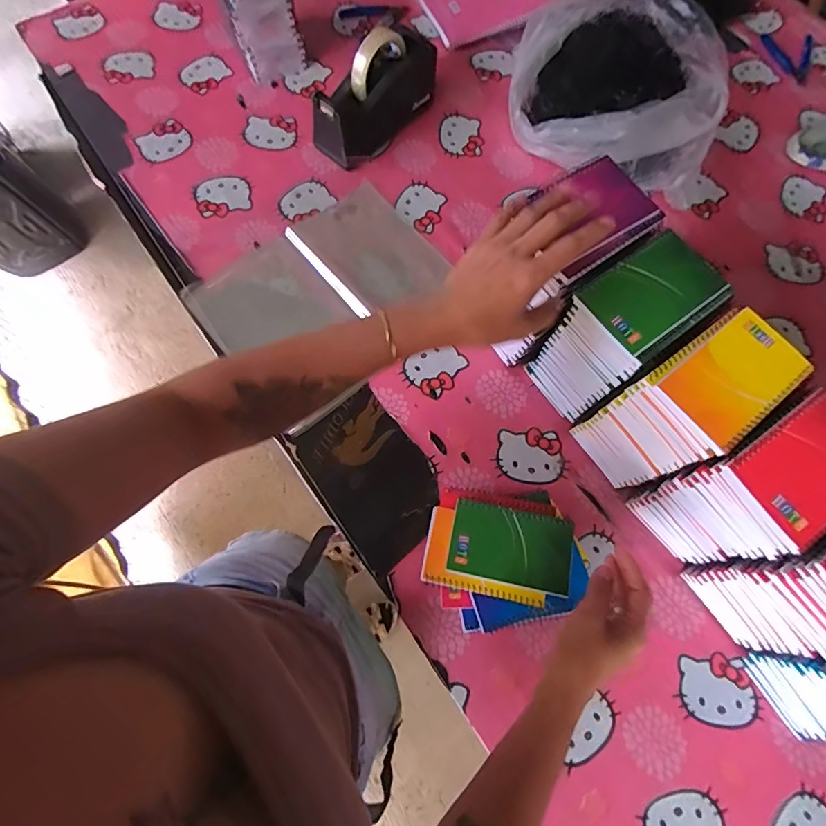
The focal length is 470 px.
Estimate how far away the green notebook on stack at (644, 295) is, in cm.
44.4
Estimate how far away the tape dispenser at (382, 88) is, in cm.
69.3
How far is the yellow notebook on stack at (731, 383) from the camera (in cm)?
42.3
